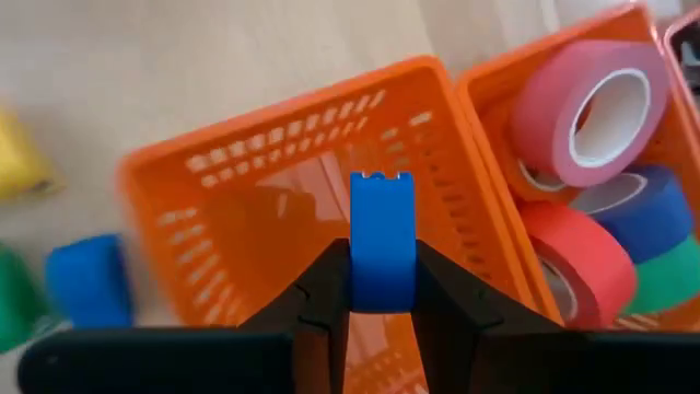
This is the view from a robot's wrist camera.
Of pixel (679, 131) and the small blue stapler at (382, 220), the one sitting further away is pixel (679, 131).
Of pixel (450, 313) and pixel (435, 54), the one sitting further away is pixel (435, 54).
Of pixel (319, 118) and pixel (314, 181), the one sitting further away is pixel (314, 181).
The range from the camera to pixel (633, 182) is 6.6 in.
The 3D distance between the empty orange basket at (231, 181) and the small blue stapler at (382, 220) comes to 3.4 in.
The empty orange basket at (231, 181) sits 6.1 in from the camera.
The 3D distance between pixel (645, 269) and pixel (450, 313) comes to 5.7 in.
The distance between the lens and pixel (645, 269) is 6.2 in.
